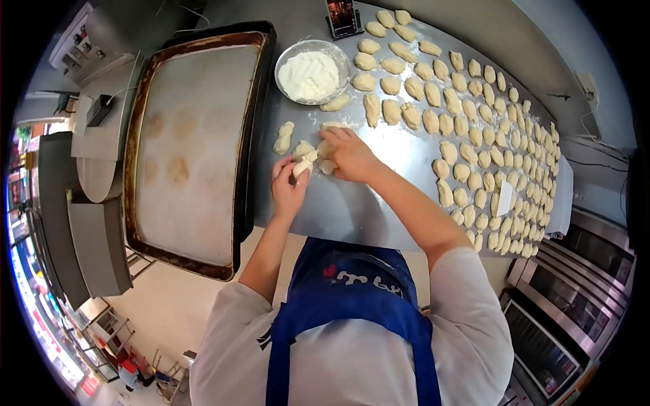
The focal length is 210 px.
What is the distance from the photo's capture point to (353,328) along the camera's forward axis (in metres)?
0.219

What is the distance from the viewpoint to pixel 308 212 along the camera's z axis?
0.583 metres

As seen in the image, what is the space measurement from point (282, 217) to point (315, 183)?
6.46 inches

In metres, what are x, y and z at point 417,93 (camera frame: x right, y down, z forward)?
(0.259, -0.301, 0.480)

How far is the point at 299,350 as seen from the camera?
19.5 centimetres

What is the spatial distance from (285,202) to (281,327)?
254 millimetres

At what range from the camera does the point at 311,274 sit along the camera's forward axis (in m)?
0.519

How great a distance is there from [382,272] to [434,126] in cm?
42.8

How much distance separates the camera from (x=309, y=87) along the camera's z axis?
19.05 inches

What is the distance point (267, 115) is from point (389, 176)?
0.377 m

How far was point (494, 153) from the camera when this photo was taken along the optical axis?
1.713 feet

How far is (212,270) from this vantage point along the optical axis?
0.438m

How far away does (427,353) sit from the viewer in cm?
16.7

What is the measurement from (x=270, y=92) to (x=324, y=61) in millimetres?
177

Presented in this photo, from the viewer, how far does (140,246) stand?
43.9cm

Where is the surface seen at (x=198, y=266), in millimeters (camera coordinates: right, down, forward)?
(-326, 169, 445)

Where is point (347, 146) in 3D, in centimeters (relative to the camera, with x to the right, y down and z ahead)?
(4.7, -11.7, 43.6)
